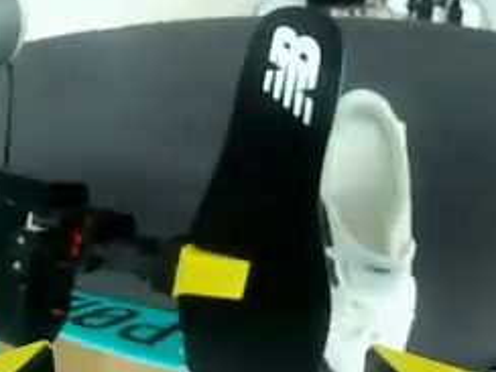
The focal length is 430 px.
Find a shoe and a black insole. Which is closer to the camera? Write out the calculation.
Shoe: at (366, 159), depth ~ 37.2 cm
Black insole: at (255, 350), depth ~ 23.2 cm
Depths: 23.2 < 37.2
Closer to the camera: black insole
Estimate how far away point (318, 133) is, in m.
0.230
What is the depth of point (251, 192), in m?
0.235
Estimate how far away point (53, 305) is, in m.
0.240
